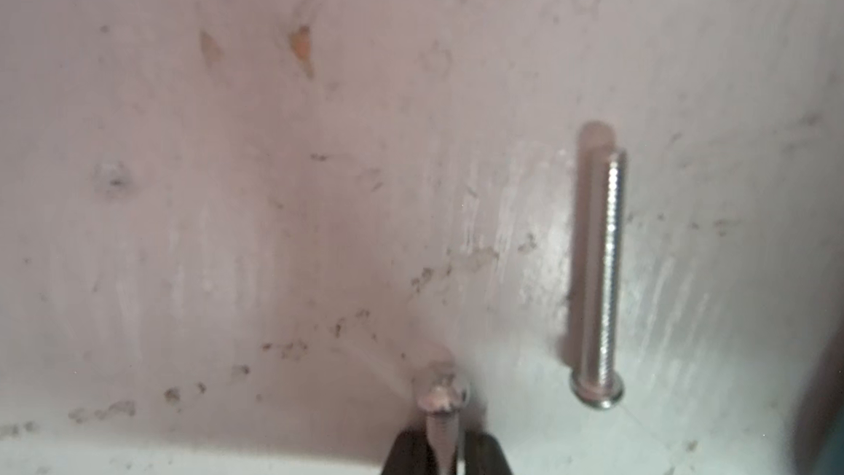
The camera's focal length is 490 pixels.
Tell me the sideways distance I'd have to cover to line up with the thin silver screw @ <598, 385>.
Approximately 2.9 centimetres to the right.
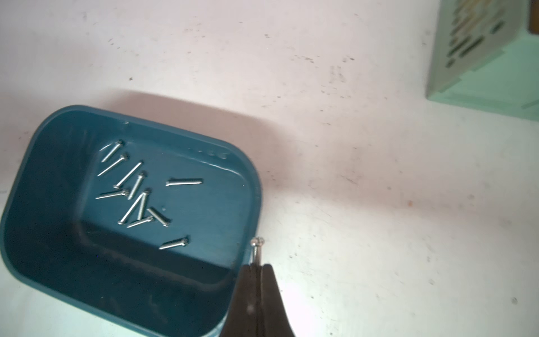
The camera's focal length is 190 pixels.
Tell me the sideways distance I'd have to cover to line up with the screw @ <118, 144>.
Approximately 19.0 centimetres to the left.
